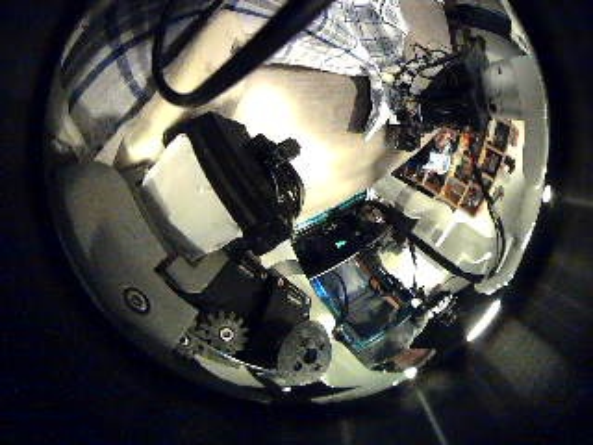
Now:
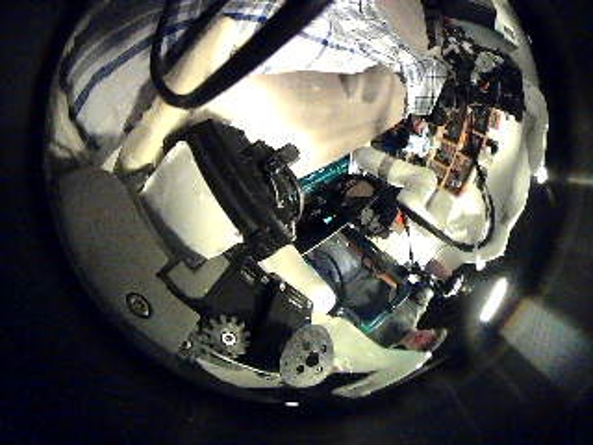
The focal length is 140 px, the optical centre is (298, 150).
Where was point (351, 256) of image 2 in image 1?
[359, 277]
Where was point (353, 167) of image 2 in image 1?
[369, 194]
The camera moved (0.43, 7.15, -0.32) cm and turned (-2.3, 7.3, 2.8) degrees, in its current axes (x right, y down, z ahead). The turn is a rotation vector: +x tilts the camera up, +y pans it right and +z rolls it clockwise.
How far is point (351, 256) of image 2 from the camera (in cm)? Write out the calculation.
Match in image 1: (359, 277)
Lens distortion: too large to triangulate
Depth ≈ 61.2 cm
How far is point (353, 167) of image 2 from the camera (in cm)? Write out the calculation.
Match in image 1: (369, 194)
Lens distortion: too large to triangulate
Depth ≈ 55.6 cm
